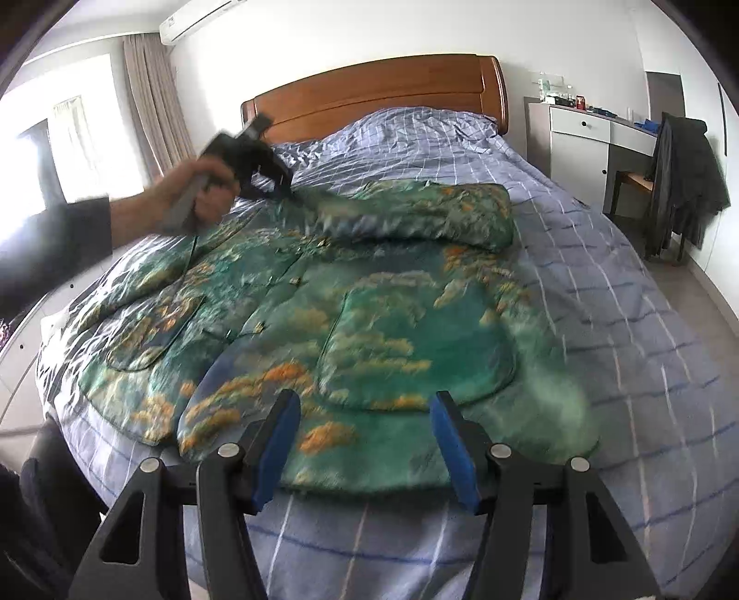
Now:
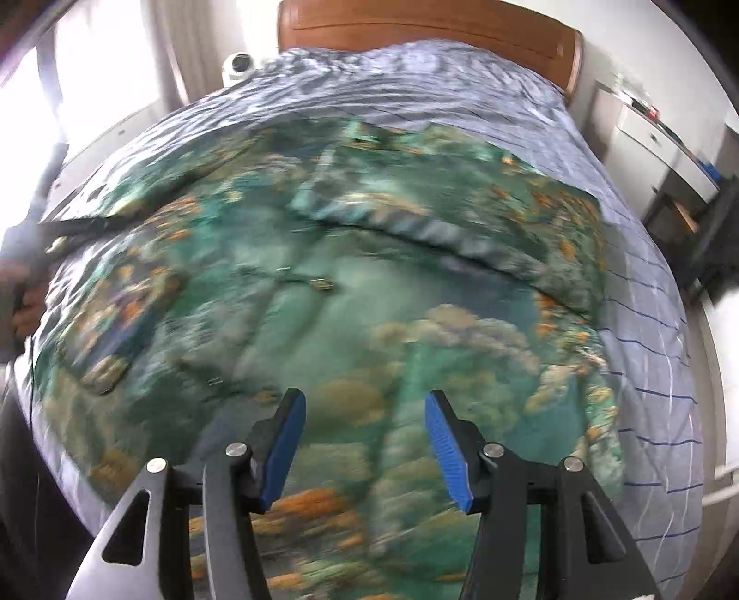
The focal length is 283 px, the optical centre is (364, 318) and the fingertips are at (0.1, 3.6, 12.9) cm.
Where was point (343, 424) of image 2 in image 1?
[305, 332]
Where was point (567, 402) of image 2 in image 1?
[471, 296]
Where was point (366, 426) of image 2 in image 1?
[319, 332]
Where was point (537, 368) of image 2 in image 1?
[442, 285]
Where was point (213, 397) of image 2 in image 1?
[227, 340]
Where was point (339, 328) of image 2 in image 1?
[306, 295]
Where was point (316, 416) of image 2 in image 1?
[289, 330]
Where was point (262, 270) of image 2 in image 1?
[256, 283]
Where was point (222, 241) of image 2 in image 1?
[230, 277]
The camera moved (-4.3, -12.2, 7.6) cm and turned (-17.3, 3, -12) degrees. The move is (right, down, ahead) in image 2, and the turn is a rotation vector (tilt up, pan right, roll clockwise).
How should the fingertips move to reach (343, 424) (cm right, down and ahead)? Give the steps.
Same point in image 1: (305, 332)
Lens distortion: small
With the camera's turn undone = (305, 332) rotated by (17.3, -3, 12) degrees = (294, 230)
Disparity in y = 230 − 424 = -194 px
Pixels from centre = 230 − 318 = -88 px
Depth = (focal length × move down − pixels from centre × move ahead) / disparity = (283 × (-12.2) − (-88) × 7.6) / (-194) = (-3452.6 − (-668.8)) / (-194) = -2783.8 / (-194) = 14.3 cm
Right of the camera ≈ -1.1 cm
Down from the camera ≈ 5.7 cm
Offset = (right, down, depth) − fingertips = (-1.1, 5.7, 14.3) − (0.1, 3.6, 12.9) = (-1.2, 2.1, 1.4) cm
If I closed now, would that point be between the fingertips? no
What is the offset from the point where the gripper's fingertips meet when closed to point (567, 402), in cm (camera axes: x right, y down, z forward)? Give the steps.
Same point in image 1: (471, 296)
Lens distortion: too large to triangulate
Estimated depth ≈ 14.2 cm
Right of the camera ≈ 13.1 cm
Down from the camera ≈ 5.4 cm
Offset = (right, down, depth) − fingertips = (13.1, 5.4, 14.2) − (0.1, 3.6, 12.9) = (13.0, 1.8, 1.3) cm
If I closed now, would that point be between the fingertips? no
